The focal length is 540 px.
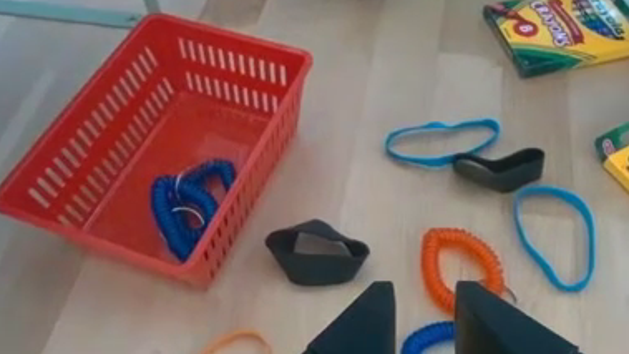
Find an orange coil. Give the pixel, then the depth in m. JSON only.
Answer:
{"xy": [463, 261], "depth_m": 0.299}

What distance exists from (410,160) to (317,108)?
7.7 cm

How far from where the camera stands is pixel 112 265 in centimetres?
31.9

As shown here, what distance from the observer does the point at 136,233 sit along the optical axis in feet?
1.070

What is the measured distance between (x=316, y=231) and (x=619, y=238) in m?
0.180

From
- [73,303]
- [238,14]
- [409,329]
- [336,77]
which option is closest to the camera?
[409,329]

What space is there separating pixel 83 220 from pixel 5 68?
0.531 feet

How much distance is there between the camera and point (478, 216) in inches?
12.44

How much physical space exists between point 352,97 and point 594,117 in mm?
167

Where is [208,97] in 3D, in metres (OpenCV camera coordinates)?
(-0.071, -0.053, 0.379)

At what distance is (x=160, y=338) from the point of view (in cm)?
29.1

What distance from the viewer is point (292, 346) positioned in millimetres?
281

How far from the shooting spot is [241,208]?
302 millimetres

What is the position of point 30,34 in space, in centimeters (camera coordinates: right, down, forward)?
(-21.4, -10.8, 43.9)

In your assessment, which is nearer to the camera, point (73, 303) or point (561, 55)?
point (73, 303)

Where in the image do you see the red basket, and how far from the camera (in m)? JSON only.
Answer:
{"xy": [108, 125], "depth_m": 0.336}

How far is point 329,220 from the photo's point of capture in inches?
12.73

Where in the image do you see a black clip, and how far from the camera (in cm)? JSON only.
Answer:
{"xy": [317, 255], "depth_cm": 29.1}

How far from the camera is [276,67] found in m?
0.338

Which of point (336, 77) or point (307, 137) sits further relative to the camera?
point (336, 77)
